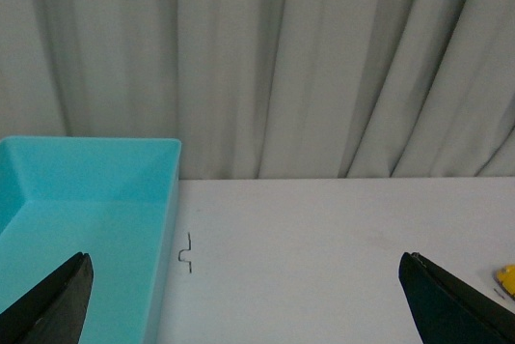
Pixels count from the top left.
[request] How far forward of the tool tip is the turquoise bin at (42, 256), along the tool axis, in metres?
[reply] It's 0.270 m.
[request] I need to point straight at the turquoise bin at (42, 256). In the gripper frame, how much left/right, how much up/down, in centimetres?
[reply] The gripper should go 20.3 cm left and 24.3 cm down.
